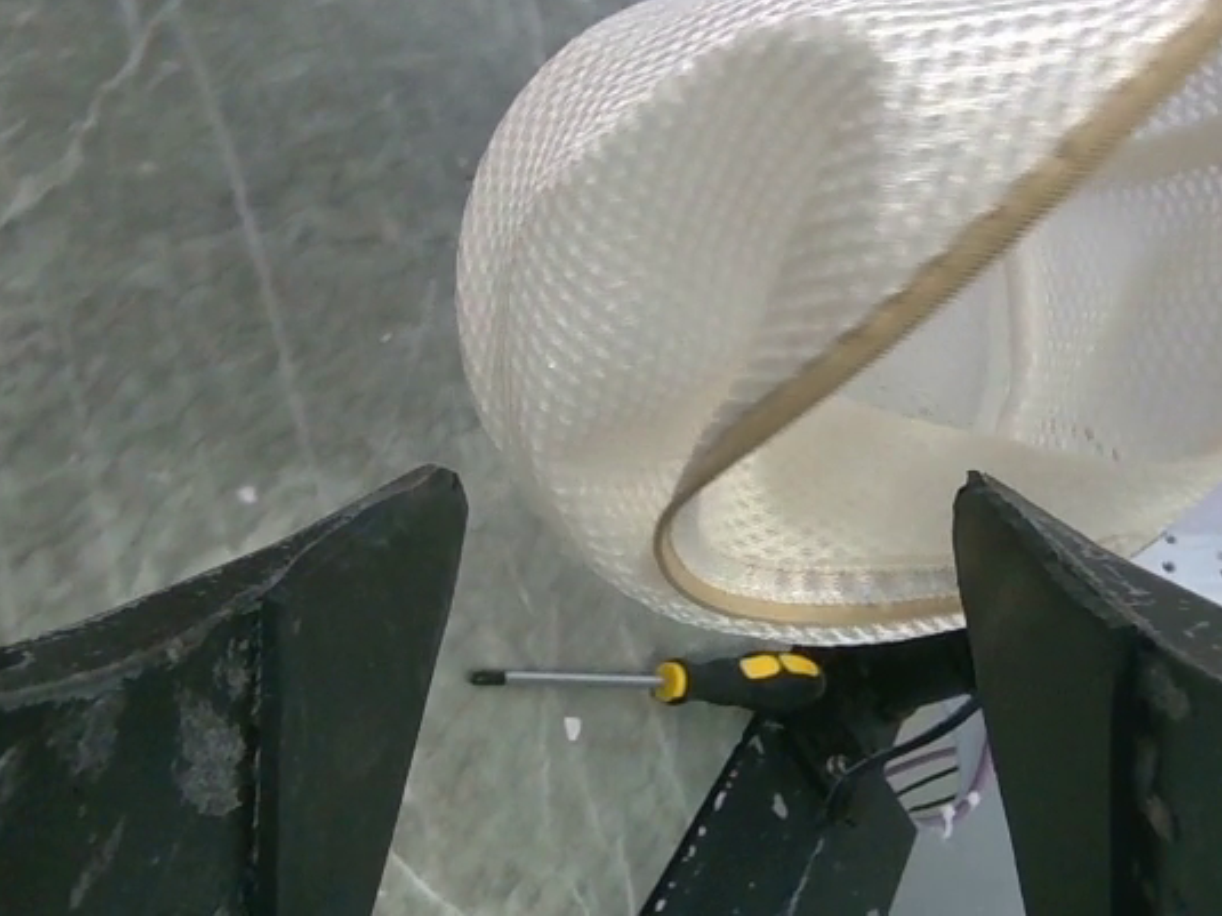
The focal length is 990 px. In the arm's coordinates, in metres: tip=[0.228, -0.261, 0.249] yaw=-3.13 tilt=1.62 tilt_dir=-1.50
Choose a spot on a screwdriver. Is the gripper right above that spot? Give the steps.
Screwdriver: at (764, 681)
Going straight down, the gripper lands at: (80, 834)
Offset right in the picture ≈ 0.251 m
Offset up in the picture ≈ 0.129 m
Picture right, in the arm's axes = (cos(yaw), sin(yaw)) = (cos(-3.13), sin(-3.13)) = (-1.000, -0.012)
Picture up, in the arm's axes = (-sin(yaw), cos(yaw)) = (0.012, -1.000)
Move = offset right × picture right + offset up × picture up = 0.251 × (-1.000, -0.012) + 0.129 × (0.012, -1.000) = (-0.249, -0.132) m
New position = tip + move = (0.228, -0.261) + (-0.249, -0.132) = (-0.021, -0.393) m
Length of the move = √((-0.249)² + (-0.132)²) = 0.282 m
Lined up (within 0.02 m)? 0.282 ≥ 0.02, so no
